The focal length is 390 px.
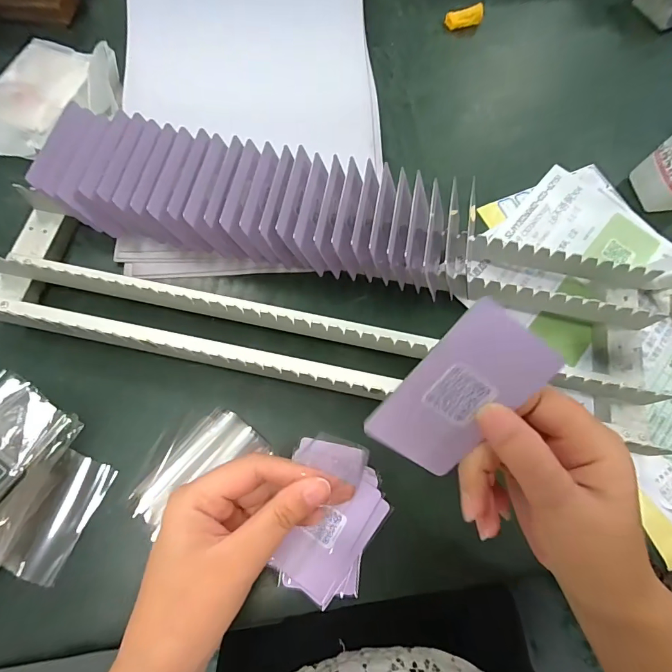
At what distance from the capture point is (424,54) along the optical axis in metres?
0.50

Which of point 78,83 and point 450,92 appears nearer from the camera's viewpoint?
point 78,83

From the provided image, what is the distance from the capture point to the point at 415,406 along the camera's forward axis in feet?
0.62

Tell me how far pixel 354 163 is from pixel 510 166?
172 mm

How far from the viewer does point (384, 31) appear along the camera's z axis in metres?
0.49

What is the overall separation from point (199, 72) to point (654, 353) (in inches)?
21.00

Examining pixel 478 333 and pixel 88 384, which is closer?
pixel 478 333

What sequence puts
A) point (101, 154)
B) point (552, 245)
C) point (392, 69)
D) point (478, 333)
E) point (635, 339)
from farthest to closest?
1. point (392, 69)
2. point (552, 245)
3. point (635, 339)
4. point (101, 154)
5. point (478, 333)

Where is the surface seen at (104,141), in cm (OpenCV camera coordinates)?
(-18.4, -15.4, 30.6)

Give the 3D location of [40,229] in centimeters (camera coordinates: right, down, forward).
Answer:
(-26.9, -9.6, 34.5)

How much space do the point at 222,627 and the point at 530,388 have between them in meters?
0.18

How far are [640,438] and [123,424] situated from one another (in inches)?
16.40

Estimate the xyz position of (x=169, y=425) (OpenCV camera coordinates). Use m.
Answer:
(-0.139, 0.075, 0.311)

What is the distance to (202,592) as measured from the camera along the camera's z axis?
174 millimetres

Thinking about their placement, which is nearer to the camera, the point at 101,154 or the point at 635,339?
the point at 101,154

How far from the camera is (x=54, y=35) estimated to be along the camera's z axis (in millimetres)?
462

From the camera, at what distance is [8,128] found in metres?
0.36

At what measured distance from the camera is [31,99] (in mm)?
388

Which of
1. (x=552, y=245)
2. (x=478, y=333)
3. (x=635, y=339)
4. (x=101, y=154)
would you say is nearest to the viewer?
(x=478, y=333)

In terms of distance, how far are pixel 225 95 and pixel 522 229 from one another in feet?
1.12

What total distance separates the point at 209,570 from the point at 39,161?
317 millimetres

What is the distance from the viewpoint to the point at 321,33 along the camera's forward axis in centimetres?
44.5

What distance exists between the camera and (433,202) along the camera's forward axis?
40.9 cm
